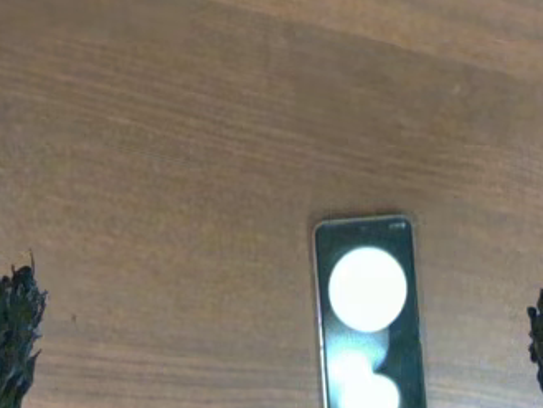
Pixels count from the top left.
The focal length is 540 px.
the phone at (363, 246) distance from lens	0.374 m.
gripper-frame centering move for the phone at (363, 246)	Right by 0.047 m, then down by 0.168 m.
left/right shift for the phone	Right by 0.047 m.
